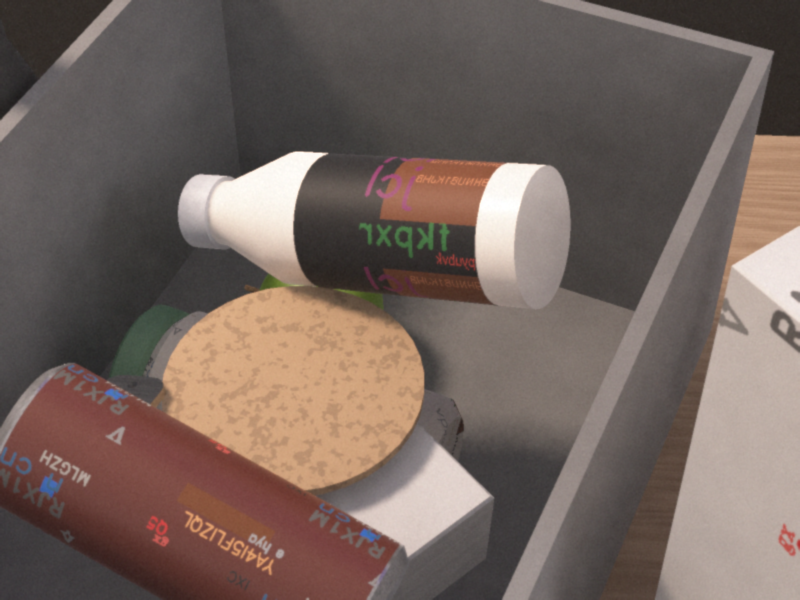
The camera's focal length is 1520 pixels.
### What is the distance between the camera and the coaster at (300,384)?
~56.6 centimeters

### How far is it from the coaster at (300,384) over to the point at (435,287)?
~6.2 centimeters

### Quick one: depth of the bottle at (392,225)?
~55.7 centimeters

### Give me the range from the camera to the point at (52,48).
~118.1 centimeters

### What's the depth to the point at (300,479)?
~53.7 centimeters

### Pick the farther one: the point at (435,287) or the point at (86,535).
the point at (435,287)

